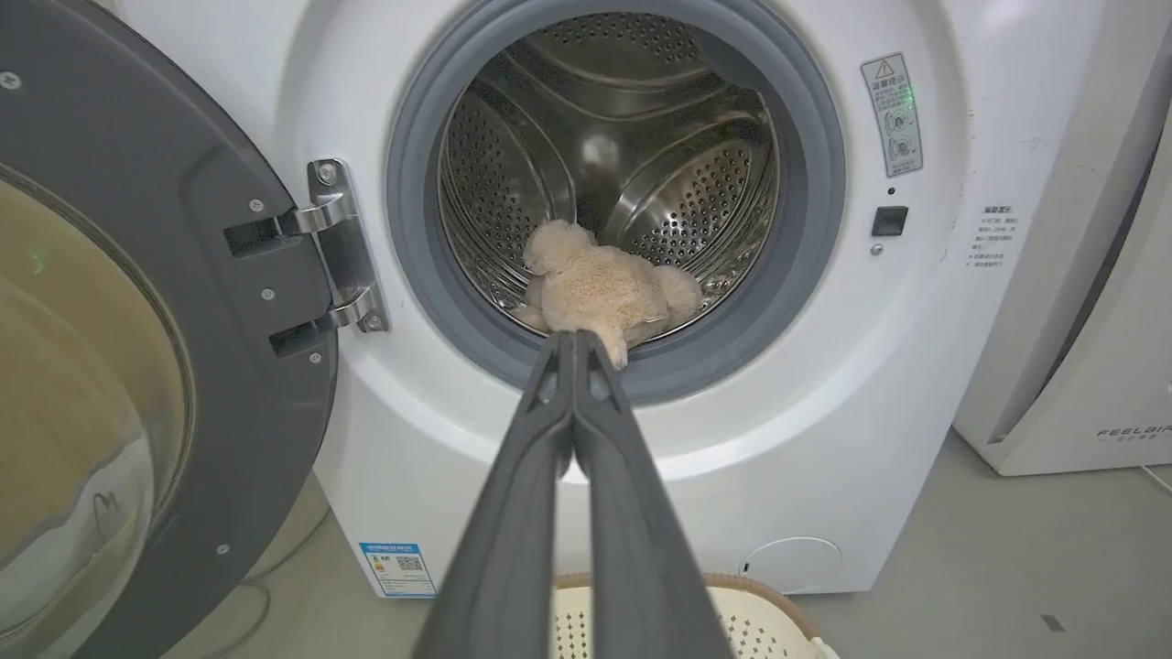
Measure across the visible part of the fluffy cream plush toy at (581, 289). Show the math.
Actual span: about 16.9 cm
Edges: (526, 266), (670, 328)
Apparent span = sqrt((670 - 526)^2 + (328 - 266)^2) = 157 px
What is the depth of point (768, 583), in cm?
51.5
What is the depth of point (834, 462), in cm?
41.6
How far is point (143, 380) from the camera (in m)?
0.24
